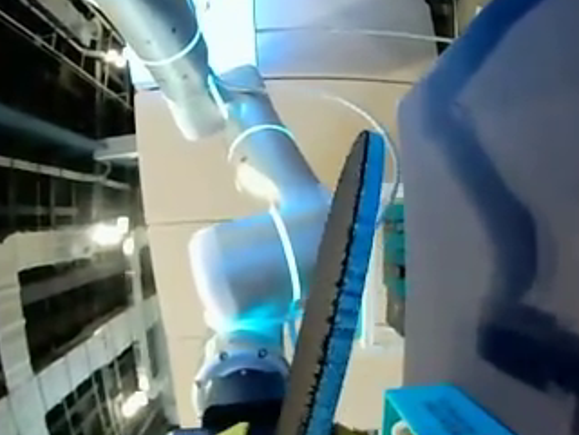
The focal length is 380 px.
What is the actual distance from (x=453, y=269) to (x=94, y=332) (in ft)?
19.696

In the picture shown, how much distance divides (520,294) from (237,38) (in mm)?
1761

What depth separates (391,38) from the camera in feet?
6.867

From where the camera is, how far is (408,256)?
0.950m

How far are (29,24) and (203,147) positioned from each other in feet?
14.247

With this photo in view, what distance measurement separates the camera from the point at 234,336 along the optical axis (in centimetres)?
34.1

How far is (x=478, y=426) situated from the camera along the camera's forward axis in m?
0.448

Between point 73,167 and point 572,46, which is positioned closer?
point 572,46

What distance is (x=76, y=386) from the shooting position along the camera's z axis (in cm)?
465.8

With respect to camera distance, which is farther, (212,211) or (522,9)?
(212,211)

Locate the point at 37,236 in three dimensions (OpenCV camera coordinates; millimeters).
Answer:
(-3438, 126, 4416)

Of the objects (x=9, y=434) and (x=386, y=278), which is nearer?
(x=386, y=278)

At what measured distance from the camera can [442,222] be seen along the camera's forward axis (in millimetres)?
729

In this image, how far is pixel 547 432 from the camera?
336mm

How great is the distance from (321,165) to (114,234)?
210.93 inches

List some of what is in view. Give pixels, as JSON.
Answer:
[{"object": "insole", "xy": [332, 290]}]

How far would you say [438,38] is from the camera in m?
1.981

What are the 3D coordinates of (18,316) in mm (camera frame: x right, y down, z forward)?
(-3449, 1100, 3859)
